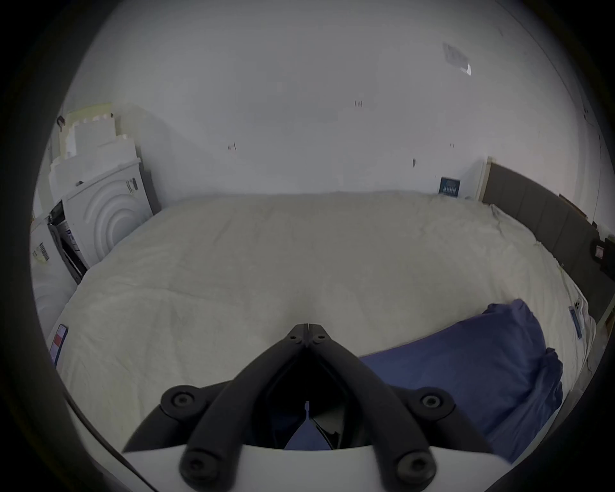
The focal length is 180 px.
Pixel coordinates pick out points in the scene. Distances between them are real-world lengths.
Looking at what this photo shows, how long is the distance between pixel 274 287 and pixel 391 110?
38.25 inches

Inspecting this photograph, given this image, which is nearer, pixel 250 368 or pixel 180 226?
pixel 250 368

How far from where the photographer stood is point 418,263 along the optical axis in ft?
1.296

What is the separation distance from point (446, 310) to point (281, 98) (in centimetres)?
100.6

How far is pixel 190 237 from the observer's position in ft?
1.706

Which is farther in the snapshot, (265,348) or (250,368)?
(265,348)

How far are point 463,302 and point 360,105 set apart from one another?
0.905m

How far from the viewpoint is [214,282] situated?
1.166 feet

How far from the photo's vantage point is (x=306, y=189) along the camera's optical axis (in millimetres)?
936

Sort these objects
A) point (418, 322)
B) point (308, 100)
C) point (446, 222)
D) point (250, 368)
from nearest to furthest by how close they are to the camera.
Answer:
point (250, 368), point (418, 322), point (446, 222), point (308, 100)

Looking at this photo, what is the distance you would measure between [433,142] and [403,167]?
0.259m

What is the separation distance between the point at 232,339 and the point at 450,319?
0.395 m

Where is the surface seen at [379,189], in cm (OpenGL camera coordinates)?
(39.4, 31.9, -92.8)

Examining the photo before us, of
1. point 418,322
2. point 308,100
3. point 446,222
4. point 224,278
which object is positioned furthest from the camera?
point 308,100

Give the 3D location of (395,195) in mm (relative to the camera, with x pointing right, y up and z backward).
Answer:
(437, 255, -822)

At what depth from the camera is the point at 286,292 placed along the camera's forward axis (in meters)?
0.339

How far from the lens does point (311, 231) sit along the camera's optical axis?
537mm

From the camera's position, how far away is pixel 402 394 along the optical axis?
4.8 cm

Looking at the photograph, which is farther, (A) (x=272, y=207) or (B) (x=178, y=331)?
(A) (x=272, y=207)

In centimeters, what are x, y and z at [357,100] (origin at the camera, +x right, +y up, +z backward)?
(23.8, 70.7, -67.3)

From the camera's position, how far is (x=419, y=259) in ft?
1.337

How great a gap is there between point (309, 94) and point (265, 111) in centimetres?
22.6

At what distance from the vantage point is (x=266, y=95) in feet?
2.168
